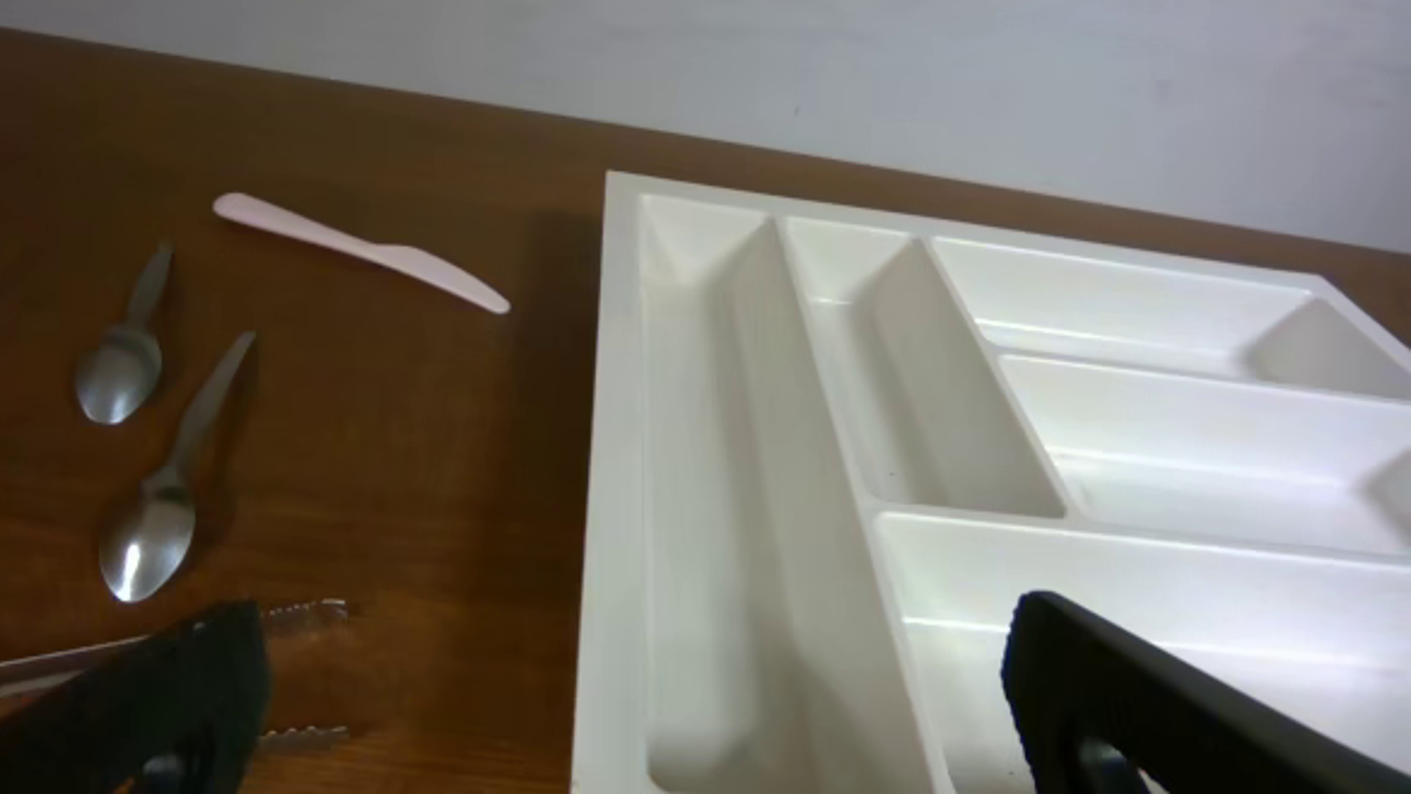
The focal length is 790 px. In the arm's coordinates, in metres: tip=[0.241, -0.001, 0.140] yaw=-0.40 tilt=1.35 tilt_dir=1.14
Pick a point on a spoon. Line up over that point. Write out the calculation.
Spoon: at (148, 532)
Spot straight below the gripper: below the picture
Offset right in the picture ≈ -0.140 m
Offset up in the picture ≈ 0.109 m
Picture right, in the arm's axes = (cos(yaw), sin(yaw)) = (cos(-0.40), sin(-0.40)) = (0.921, -0.389)
Picture up, in the arm's axes = (-sin(yaw), cos(yaw)) = (0.389, 0.921)
Move = offset right · picture right + offset up · picture up = -0.140 · (0.921, -0.389) + 0.109 · (0.389, 0.921) = (-0.087, 0.155) m
Goal = tip + move = (0.241, -0.001) + (-0.087, 0.155) = (0.154, 0.154) m
Distance to move = √((-0.087)² + 0.155²) = 0.178 m
Lined up to begin with (within 0.02 m)? 0.178 ≥ 0.02, so no
